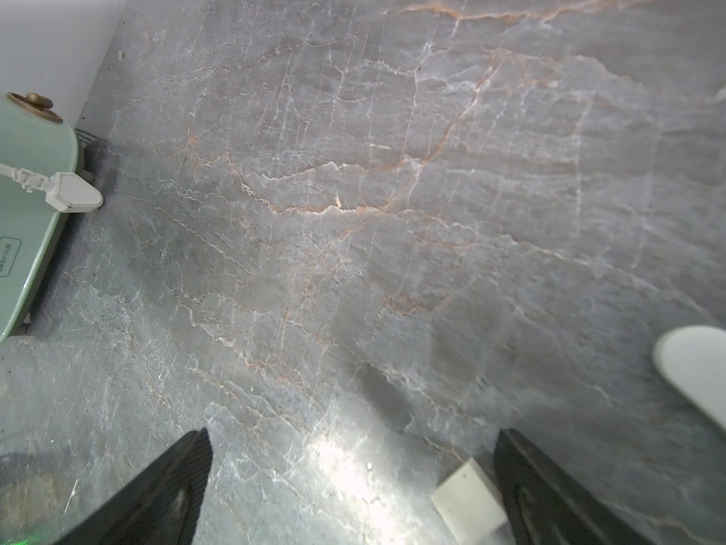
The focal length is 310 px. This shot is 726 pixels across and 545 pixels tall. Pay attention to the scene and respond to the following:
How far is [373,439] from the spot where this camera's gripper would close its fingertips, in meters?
0.027

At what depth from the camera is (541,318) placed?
100 millimetres

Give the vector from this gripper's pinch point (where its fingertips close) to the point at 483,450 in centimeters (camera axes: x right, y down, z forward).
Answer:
(4.2, 0.4, 0.6)

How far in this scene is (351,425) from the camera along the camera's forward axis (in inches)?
4.92

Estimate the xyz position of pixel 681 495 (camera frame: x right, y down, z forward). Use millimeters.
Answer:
(80, 52, 80)

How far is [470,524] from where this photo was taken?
0.319 ft

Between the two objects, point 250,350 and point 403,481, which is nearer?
point 403,481

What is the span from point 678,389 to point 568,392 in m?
0.024

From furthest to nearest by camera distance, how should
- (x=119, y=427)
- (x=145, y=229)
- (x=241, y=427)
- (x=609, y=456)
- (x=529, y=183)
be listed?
(x=145, y=229)
(x=119, y=427)
(x=241, y=427)
(x=529, y=183)
(x=609, y=456)

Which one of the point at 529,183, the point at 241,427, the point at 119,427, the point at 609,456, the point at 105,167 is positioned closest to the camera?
the point at 609,456

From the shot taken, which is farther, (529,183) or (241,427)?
(241,427)

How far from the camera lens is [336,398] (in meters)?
0.130

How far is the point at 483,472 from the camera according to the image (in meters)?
0.100

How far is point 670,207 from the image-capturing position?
9.0 cm

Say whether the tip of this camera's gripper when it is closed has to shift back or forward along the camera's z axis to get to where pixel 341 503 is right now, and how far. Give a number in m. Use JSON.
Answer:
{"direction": "forward", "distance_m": 0.026}

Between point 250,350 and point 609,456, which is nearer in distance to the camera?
point 609,456

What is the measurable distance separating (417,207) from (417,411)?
0.243 feet

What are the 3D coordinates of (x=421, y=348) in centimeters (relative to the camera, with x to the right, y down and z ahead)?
(2.2, 2.7, 11.7)

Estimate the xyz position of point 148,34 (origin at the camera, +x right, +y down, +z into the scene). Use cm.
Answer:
(-21.4, -22.1, 29.5)

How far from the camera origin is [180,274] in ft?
0.660

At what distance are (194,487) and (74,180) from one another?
0.304 meters

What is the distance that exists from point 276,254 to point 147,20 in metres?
0.322

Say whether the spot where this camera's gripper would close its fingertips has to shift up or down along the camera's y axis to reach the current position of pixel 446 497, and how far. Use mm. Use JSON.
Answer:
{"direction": "down", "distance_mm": 19}

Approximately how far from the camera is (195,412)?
17.2cm

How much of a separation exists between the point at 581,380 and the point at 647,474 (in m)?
0.024

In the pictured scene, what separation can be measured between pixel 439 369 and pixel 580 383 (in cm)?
4.2

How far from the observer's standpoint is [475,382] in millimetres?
106
